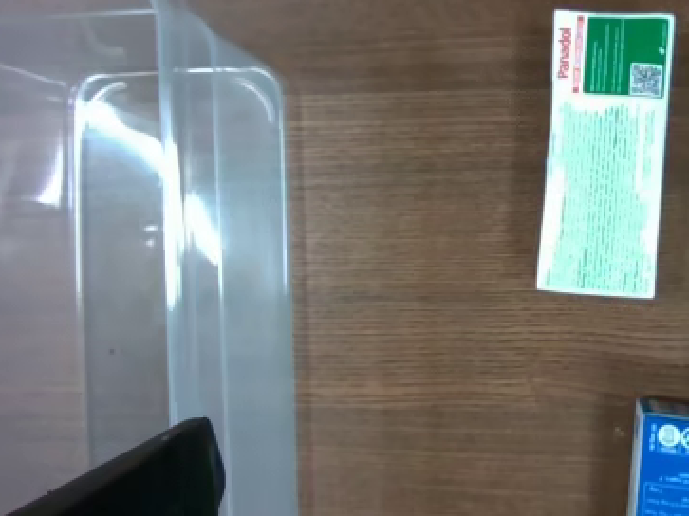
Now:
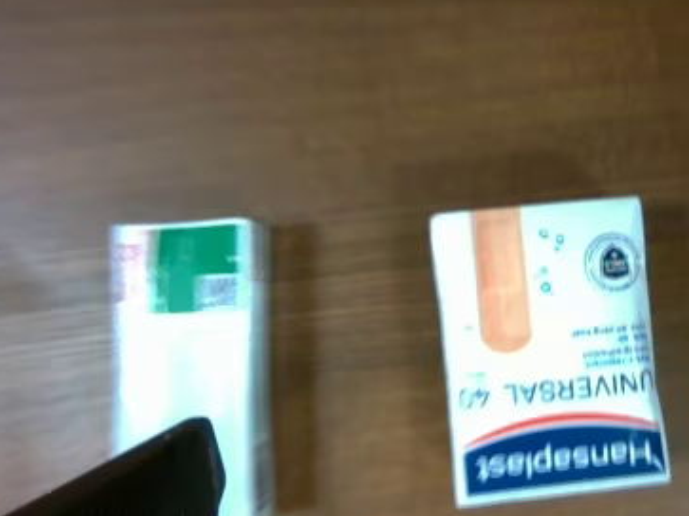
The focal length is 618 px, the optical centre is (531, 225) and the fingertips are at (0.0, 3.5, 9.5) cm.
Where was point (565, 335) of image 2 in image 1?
out of view
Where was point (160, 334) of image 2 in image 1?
[591, 112]
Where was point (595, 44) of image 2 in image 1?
out of view
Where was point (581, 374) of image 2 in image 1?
out of view
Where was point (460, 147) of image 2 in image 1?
out of view
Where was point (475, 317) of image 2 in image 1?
out of view
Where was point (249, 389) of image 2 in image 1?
[662, 172]
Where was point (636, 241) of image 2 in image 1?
out of view
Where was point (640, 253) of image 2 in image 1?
out of view
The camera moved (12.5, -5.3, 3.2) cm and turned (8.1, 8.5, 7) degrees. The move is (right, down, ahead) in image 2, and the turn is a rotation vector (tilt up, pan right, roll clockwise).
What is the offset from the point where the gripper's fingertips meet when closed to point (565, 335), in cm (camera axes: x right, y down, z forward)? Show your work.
Same point in image 1: out of view, so can't triangulate
Estimated depth: about 23.2 cm
Right of the camera = (x - centre x) * depth / focal length = (565 - 531) * 23.2 / 618 = 1.3 cm
Down from the camera = (y - centre y) * depth / focal length = (335 - 225) * 23.2 / 618 = 4.1 cm
From the fingertips = (right, down, depth) - fingertips = (1.3, 4.1, 23.2) - (0.0, 3.5, 9.5) = (1.3, 0.6, 13.7) cm
Between the fingers? no
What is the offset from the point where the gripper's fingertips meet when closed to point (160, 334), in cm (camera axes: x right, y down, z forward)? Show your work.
Same point in image 1: (591, 112)
Lens distortion: small
With the camera's turn undone = (591, 112) rotated by (-8.1, -8.5, -7) degrees = (490, 200)
Parallax in x = 490 - 160 = 330 px
Pixels from centre = 490 - 531 = -41 px
Depth = (focal length * move right - pixels from centre * move ahead) / parallax = (618 * 12.5 - (-41) * 3.2) / 330 = (7725 - (-131.2)) / 330 = 7856.2 / 330 = 23.8 cm
Right of the camera: about -14.5 cm
Down from the camera: about 4.3 cm
From the fingertips = (right, down, depth) - fingertips = (-14.5, 4.3, 23.8) - (0.0, 3.5, 9.5) = (-14.5, 0.8, 14.3) cm
Between the fingers? no
